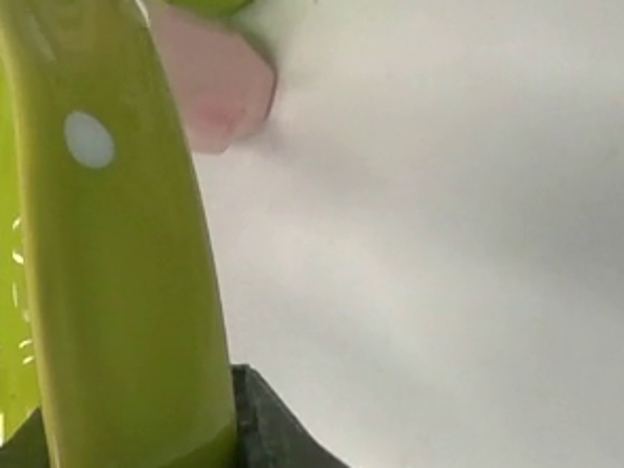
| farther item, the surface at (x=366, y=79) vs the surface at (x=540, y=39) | The surface at (x=366, y=79) |
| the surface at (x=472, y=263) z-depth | 48.7 cm |
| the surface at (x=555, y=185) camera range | 46.1 cm |
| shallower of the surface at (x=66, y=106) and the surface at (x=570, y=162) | The surface at (x=66, y=106) |
